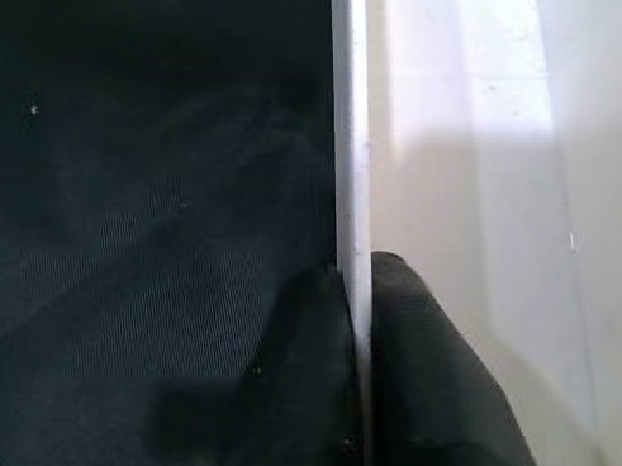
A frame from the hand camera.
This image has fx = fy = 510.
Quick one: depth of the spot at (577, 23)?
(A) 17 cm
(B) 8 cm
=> (A) 17 cm
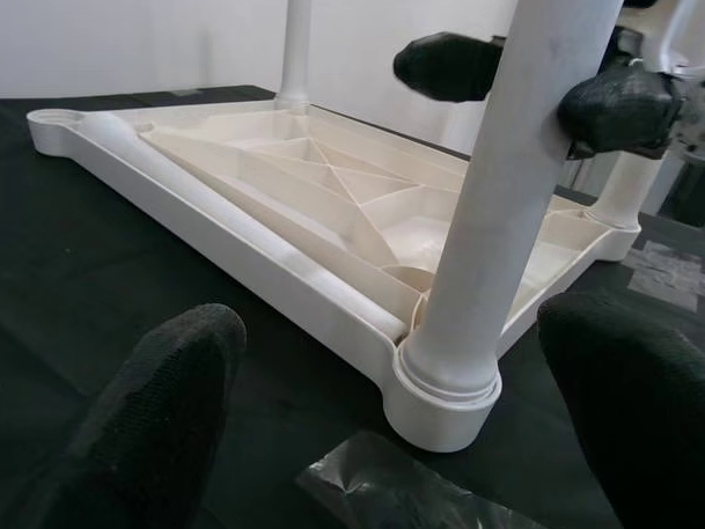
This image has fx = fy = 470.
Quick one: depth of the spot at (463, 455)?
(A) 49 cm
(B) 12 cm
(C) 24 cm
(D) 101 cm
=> (C) 24 cm
